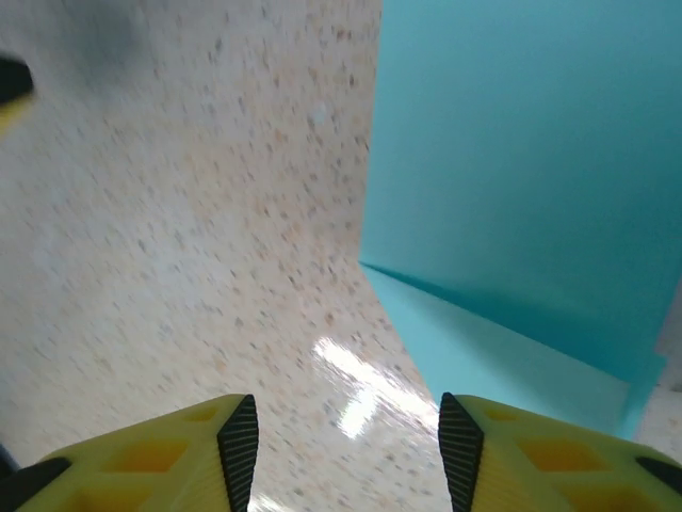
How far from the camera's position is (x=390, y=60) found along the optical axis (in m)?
0.150

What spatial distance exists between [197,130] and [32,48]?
5.99 inches

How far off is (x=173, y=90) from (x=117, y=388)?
0.163 meters

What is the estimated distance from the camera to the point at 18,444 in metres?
0.284

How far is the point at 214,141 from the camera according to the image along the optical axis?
19.0cm

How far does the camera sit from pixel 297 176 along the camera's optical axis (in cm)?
17.1

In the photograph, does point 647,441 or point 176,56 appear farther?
point 176,56

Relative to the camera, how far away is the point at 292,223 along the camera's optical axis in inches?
6.81

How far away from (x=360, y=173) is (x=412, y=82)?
3.7cm

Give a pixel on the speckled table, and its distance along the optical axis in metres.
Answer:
(160, 213), 0.208 metres

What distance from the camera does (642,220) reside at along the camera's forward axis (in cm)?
11.8

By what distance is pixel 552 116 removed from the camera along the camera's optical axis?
5.02 inches

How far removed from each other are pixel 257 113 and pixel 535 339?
0.140m

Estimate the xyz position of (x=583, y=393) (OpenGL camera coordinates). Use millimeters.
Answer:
(73, -40, -126)

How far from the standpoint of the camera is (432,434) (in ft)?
0.493

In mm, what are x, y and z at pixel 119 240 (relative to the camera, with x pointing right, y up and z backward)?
(-120, 11, -224)

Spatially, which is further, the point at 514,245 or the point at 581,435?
the point at 514,245

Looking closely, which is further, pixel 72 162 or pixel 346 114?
pixel 72 162
